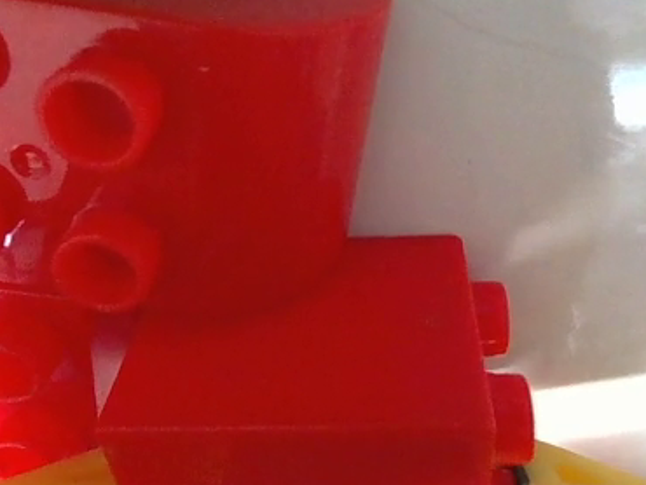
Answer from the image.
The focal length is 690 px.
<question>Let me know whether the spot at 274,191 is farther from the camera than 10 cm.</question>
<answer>no</answer>
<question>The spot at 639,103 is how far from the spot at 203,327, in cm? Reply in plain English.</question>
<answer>The actual distance between the spot at 203,327 and the spot at 639,103 is close to 5.3 cm.</answer>
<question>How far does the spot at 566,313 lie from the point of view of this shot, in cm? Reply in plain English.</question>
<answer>The camera is separated from the spot at 566,313 by 9.1 cm.</answer>
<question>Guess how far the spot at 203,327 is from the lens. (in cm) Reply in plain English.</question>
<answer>The spot at 203,327 lies at roughly 7.2 cm from the camera.</answer>
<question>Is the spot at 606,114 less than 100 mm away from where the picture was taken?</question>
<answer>yes</answer>
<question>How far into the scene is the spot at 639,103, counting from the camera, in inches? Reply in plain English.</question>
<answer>Looking through the camera, the spot at 639,103 is about 2.9 in away.</answer>
